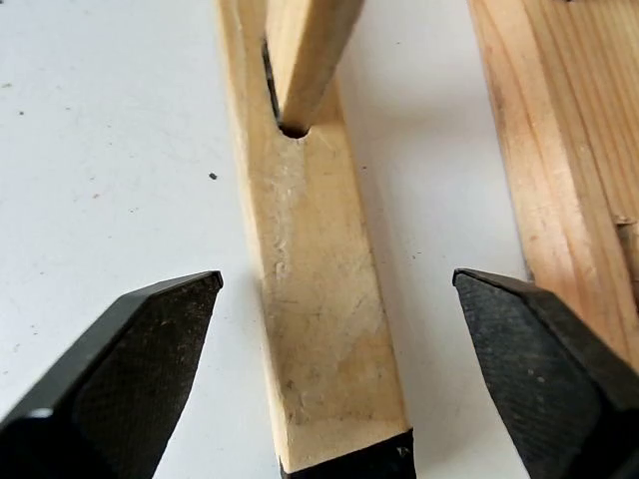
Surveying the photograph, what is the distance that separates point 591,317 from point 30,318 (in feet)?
0.621

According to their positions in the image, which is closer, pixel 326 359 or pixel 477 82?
pixel 326 359

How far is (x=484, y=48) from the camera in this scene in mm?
145

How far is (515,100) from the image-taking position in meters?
0.133

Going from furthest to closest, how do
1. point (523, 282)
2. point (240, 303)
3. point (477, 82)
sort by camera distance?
point (477, 82) → point (240, 303) → point (523, 282)

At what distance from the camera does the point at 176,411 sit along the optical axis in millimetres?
74

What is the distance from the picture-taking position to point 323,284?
0.292ft

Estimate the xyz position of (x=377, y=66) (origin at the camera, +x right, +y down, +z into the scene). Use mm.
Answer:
(22, -86, 136)

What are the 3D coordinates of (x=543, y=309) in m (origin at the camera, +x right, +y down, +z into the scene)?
(0.045, 0.011, 0.063)

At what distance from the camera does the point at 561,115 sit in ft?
0.394

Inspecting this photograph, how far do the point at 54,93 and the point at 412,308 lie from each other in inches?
5.95

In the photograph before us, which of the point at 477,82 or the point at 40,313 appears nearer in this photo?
the point at 40,313

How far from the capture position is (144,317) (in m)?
0.063

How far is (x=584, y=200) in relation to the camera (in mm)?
114

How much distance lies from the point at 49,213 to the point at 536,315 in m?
0.140

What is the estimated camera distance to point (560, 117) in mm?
120

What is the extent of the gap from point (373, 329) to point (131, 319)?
6.2 centimetres

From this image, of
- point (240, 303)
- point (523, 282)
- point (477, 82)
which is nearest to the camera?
point (523, 282)

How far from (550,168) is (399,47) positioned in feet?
0.280

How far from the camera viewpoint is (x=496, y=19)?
138 millimetres

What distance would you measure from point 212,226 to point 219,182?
1.7 centimetres

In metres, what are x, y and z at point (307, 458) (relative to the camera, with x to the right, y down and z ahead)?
(-0.006, 0.057, 0.086)
